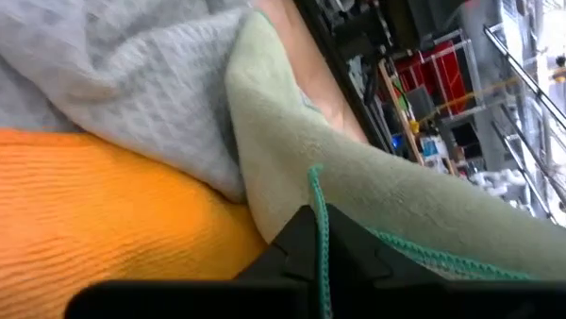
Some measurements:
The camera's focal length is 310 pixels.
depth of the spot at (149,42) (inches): 5.0
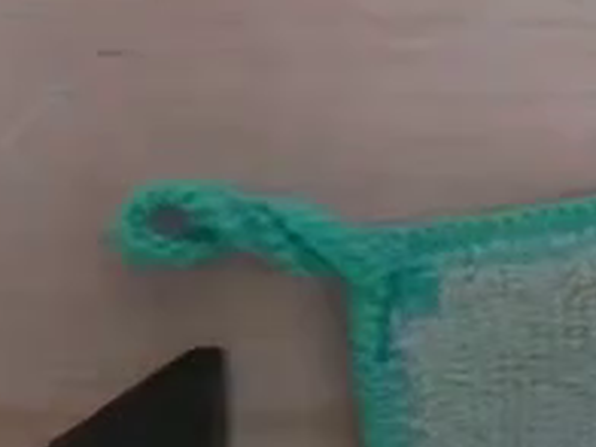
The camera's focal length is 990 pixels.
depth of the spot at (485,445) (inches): 4.4
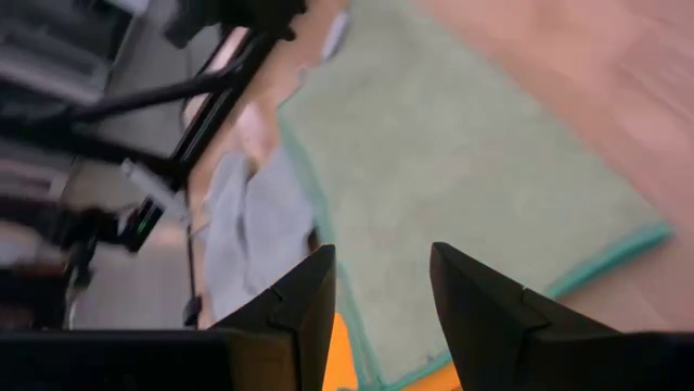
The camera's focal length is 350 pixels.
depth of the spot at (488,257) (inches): 8.9
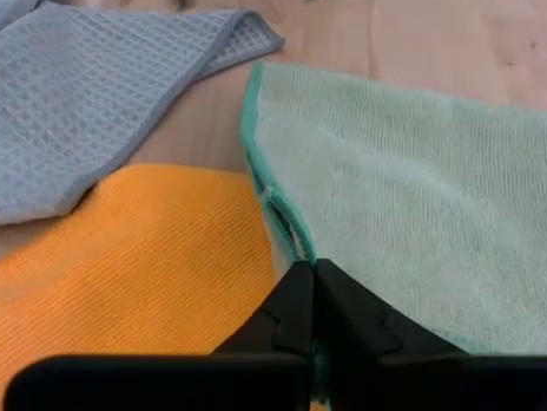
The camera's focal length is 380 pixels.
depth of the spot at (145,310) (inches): 6.0
